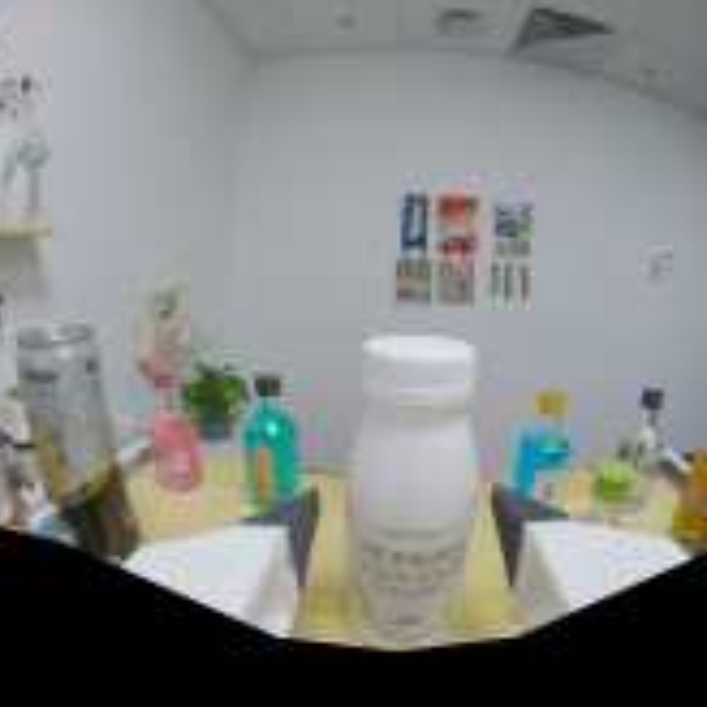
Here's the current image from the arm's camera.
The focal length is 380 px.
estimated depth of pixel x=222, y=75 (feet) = 4.9
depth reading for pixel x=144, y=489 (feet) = 0.9
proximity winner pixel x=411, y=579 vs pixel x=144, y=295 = pixel x=411, y=579
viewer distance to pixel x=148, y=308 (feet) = 4.4
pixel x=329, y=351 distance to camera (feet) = 6.7
